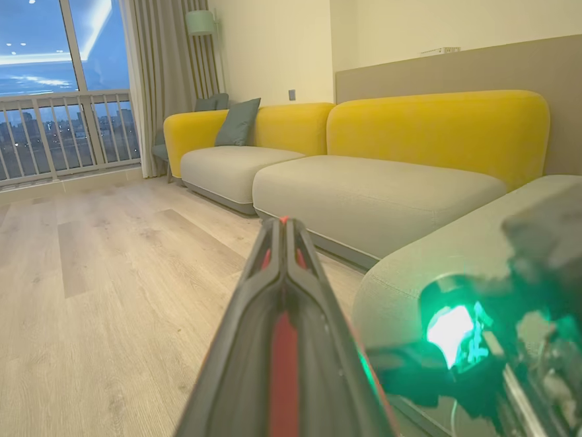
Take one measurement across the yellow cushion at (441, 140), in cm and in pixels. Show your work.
Real span ≈ 120.9 cm
Opposite edges: (327, 140), (546, 140)
Span in pixels = 546 − 327 = 219 px
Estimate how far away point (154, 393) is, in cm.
83.9
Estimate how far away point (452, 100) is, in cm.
152.5
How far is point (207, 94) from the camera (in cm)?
401.1
